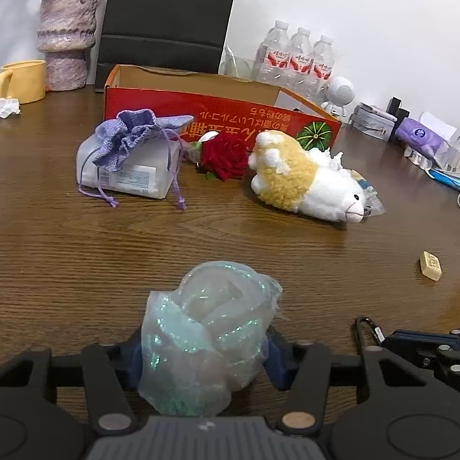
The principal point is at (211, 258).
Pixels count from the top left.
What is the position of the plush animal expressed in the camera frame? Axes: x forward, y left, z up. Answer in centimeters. (27.7, -9.5, 6.5)
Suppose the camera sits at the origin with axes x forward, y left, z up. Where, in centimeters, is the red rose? (32.4, -1.7, 10.5)
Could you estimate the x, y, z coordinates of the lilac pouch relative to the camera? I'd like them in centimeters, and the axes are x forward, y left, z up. (65.2, -53.0, 31.7)
